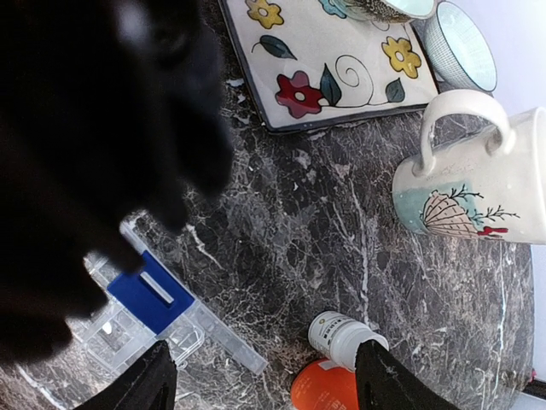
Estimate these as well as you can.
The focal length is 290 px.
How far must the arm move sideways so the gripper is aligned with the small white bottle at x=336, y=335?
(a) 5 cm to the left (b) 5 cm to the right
(b)
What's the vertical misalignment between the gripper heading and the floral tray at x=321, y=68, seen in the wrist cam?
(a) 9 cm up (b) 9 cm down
(a)
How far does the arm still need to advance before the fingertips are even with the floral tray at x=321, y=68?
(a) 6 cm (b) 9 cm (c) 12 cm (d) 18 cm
(d)
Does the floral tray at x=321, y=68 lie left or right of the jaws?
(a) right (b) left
(a)
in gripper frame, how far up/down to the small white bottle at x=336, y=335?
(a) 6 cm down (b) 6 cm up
(a)
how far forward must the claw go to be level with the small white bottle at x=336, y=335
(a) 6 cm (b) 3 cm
(a)
